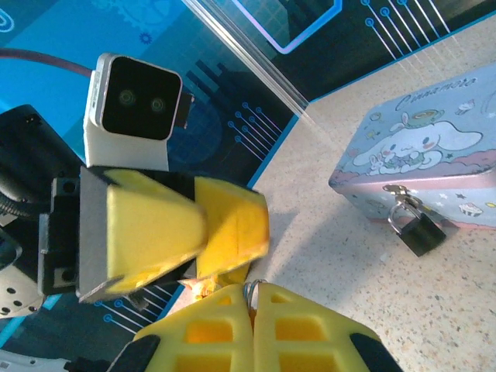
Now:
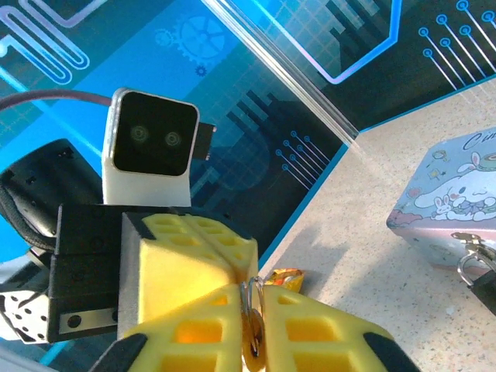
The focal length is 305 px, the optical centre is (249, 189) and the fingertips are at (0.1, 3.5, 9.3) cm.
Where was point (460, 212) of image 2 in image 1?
[390, 167]
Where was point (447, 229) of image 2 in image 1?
[379, 183]
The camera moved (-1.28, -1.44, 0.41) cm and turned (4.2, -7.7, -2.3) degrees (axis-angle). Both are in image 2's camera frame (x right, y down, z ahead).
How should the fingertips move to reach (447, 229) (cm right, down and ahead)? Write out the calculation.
Match in image 1: (379, 183)
Lens distortion: small
With the camera's turn undone = (379, 183) rotated by (-4.2, 7.7, 2.3) degrees = (431, 212)
Disparity in y = 212 − 229 = -17 px
Pixels from centre = 212 − 189 = 23 px
Depth = (focal length × move down − pixels from centre × move ahead) / disparity = (305 × (-1.44) − 23 × 0.41) / (-17) = (-439.2 − 9.43) / (-17) = -448.63 / (-17) = 26.4 cm
Right of the camera ≈ 17.4 cm
Down from the camera ≈ 3.6 cm
From the fingertips = (right, down, depth) − fingertips = (17.4, 3.6, 26.4) − (0.1, 3.5, 9.3) = (17.3, 0.1, 17.1) cm
Would the fingertips close on that exact spot? no
